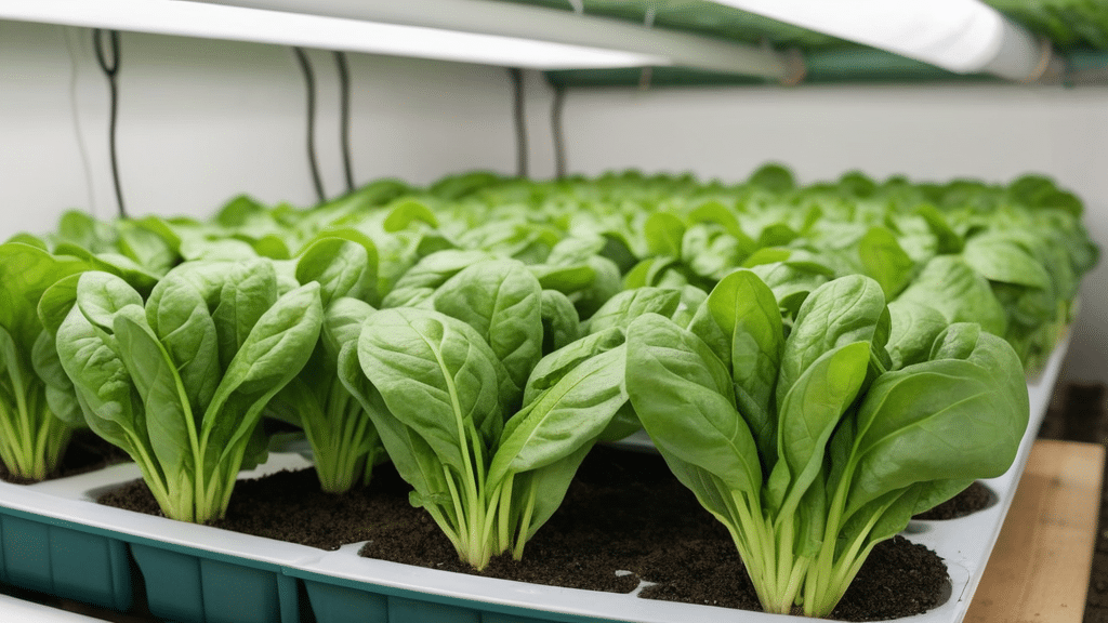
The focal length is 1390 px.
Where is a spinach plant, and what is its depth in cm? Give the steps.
Pixel: (819, 424)
Edges: (636, 410), (1018, 440)
Size in pixels = √((1018 - 636)² + (440 - 410)²) = 383 px
Physical size ≈ 18.8 cm
Depth = focal length × physical size / size in pixels = 1390 × 18.8 / 383 = 68.2 cm
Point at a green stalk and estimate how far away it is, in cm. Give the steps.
Pixel: (525, 524)
Edges: (516, 559), (533, 482)
Size in pixels = √((533 - 516)² + (559 - 482)²) = 79 px
Physical size ≈ 4.2 cm
Depth = focal length × physical size / size in pixels = 1390 × 4.2 / 79 = 73.9 cm
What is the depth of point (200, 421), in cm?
79.2
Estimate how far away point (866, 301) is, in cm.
69.5
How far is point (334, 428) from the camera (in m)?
0.847
